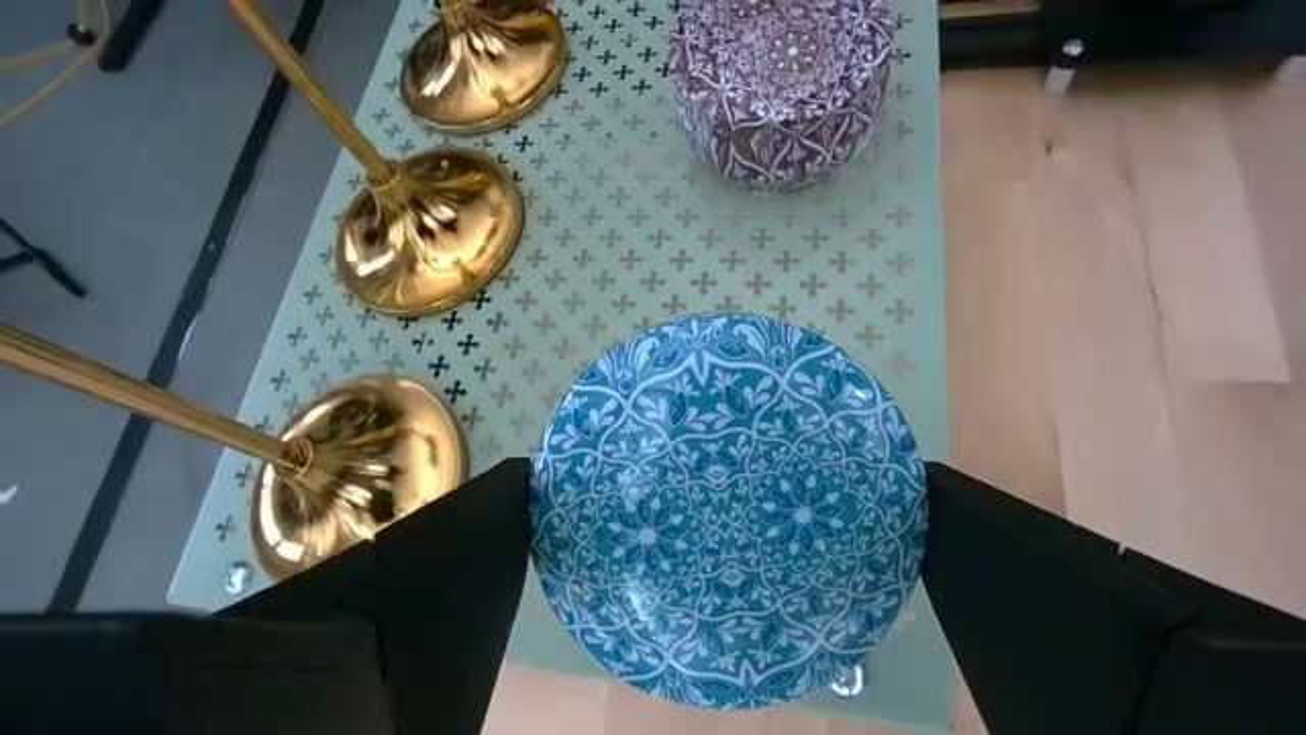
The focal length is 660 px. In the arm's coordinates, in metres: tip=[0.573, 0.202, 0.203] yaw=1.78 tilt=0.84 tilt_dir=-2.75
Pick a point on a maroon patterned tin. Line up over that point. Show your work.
Maroon patterned tin: pixel (786, 82)
Spot straight below the gripper: (720, 489)
Error right in the image ≈ 0.021 m
Error up in the image ≈ 0.113 m
Image right, in the arm's axes = (cos(yaw), sin(yaw)) = (cos(1.78), sin(1.78)) = (-0.208, 0.978)
Image up, in the arm's axes = (-sin(yaw), cos(yaw)) = (-0.978, -0.208)
Move = error right × image right + error up × image up = 0.021 × (-0.208, 0.978) + 0.113 × (-0.978, -0.208) = (-0.115, -0.003) m
Target = tip + move = (0.573, 0.202) + (-0.115, -0.003) = (0.458, 0.199) m
Length of the move = √((-0.115)² + (-0.003)²) = 0.115 m
Already lined up (within 0.02 m)? 0.115 ≥ 0.02, so no
